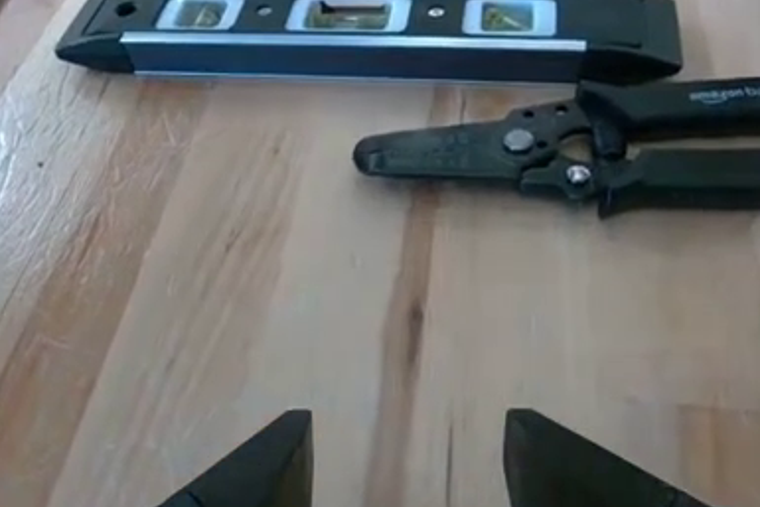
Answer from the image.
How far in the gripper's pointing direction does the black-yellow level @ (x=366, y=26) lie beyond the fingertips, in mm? 156 millimetres.
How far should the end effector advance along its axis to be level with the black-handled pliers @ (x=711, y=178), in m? 0.089 metres.
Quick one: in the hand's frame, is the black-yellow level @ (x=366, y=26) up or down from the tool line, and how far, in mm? 79 millimetres up.
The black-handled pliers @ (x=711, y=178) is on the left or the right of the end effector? Right.
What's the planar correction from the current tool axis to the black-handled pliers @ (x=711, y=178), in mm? 90 millimetres to the right, 34 millimetres up.
